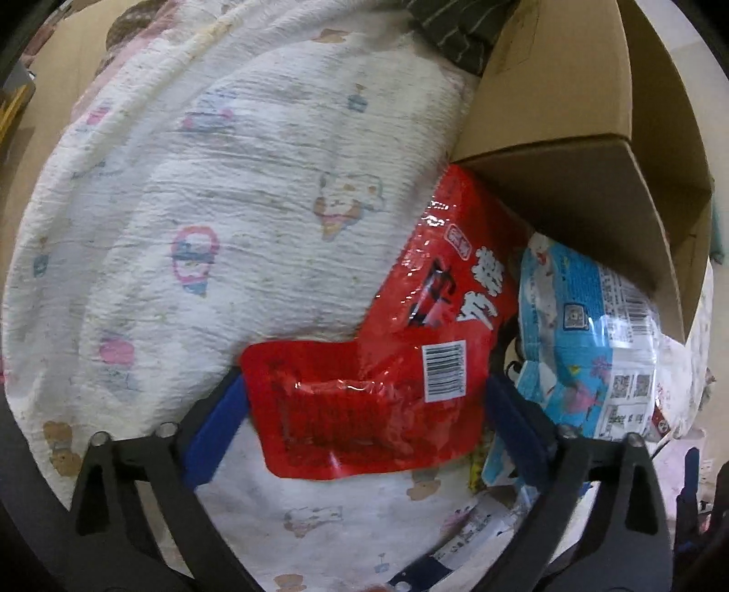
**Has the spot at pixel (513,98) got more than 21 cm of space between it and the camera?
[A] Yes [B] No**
[B] No

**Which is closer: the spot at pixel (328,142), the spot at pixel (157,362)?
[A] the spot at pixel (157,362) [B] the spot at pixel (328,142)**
[A] the spot at pixel (157,362)

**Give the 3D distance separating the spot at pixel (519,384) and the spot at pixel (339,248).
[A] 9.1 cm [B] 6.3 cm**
[A] 9.1 cm

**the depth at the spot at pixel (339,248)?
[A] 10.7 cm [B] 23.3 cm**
[A] 10.7 cm

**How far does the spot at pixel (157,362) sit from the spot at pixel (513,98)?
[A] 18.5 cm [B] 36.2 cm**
[A] 18.5 cm

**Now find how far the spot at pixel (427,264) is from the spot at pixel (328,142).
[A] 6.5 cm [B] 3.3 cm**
[A] 6.5 cm

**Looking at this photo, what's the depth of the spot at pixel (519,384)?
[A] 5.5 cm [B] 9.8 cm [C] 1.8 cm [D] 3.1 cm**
[B] 9.8 cm

